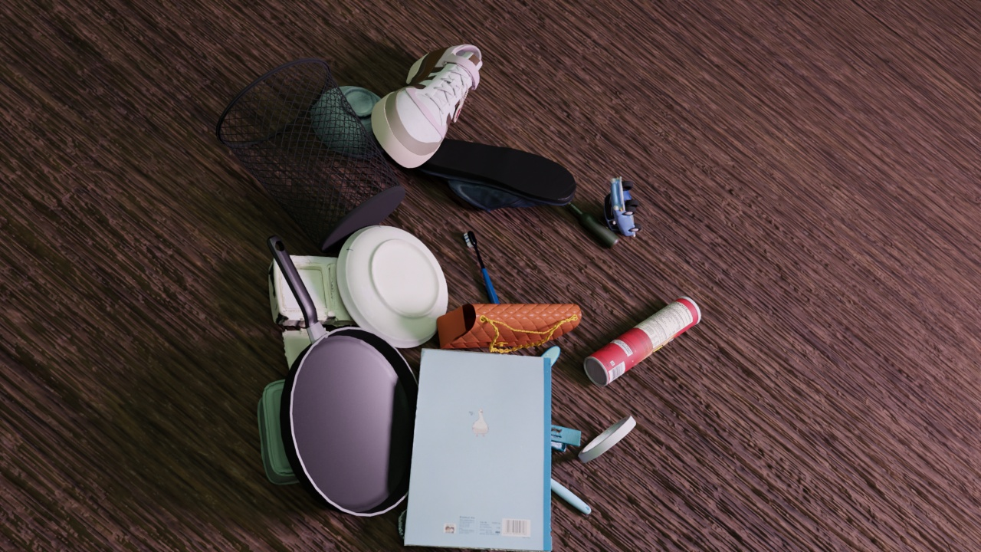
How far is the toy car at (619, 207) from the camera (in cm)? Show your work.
Edges: (620, 177), (622, 235)
Physical size across the line of sight ≈ 9.5 cm
Apparent size = √((622 − 620)² + (235 − 177)²) = 58 px
Focal length ≈ 700 px
Depth = focal length × physical size / apparent size = 700 × 9.5 / 58 = 114.7 cm
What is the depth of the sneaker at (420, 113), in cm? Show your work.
Edges: (479, 49), (384, 150)
Physical size across the line of sight ≈ 21.1 cm
Apparent size = √((479 − 384)² + (150 − 49)²) = 139 px
Depth = focal length × physical size / apparent size = 700 × 21.1 / 139 = 106.3 cm
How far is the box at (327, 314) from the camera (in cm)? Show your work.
Edges: (274, 258), (299, 353)
Physical size across the line of sight ≈ 13.0 cm
Apparent size = √((299 − 274)² + (353 − 258)²) = 98 px
Depth = focal length × physical size / apparent size = 700 × 13.0 / 98 = 92.9 cm
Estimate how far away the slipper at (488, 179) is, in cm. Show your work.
Edges: (420, 166), (575, 191)
Physical size across the line of sight ≈ 24.9 cm
Apparent size = √((575 − 420)² + (191 − 166)²) = 157 px
Depth = focal length × physical size / apparent size = 700 × 24.9 / 157 = 111.0 cm
